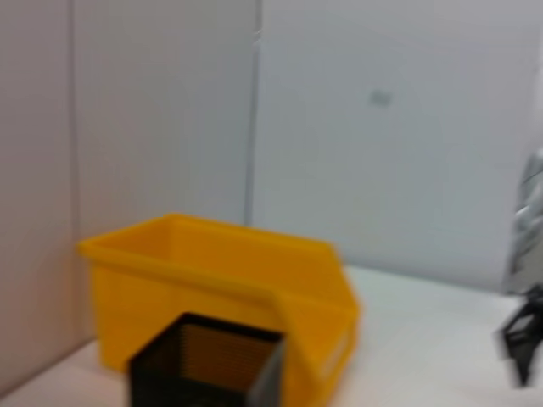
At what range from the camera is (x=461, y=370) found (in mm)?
532

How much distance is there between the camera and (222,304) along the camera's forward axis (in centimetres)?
39.2

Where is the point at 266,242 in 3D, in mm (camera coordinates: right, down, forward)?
(1, 37, 511)

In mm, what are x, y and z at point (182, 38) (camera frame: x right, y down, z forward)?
(-99, -201, 624)

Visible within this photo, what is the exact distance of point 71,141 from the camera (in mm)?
477

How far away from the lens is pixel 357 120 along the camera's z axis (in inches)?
30.57

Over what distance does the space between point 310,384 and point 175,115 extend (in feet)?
1.238

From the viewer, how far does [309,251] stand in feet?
1.623

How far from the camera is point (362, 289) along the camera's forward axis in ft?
2.413

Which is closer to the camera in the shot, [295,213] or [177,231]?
[177,231]

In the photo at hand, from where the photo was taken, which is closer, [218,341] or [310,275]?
[218,341]

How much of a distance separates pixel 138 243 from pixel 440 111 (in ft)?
1.543

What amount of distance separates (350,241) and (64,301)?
45.6 centimetres

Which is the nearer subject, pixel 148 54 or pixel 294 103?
pixel 148 54

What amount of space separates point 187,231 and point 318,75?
0.362 m

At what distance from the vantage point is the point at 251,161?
83.4 cm

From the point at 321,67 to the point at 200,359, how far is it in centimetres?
54.2

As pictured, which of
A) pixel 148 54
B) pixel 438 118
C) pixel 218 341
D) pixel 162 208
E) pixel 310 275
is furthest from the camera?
pixel 438 118

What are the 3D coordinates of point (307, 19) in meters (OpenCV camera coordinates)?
(0.061, -0.275, 0.764)

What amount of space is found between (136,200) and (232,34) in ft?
1.022

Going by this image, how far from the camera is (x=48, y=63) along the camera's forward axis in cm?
43.9

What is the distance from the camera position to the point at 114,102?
52.3cm

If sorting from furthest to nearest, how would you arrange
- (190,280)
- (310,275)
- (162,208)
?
(162,208) → (310,275) → (190,280)
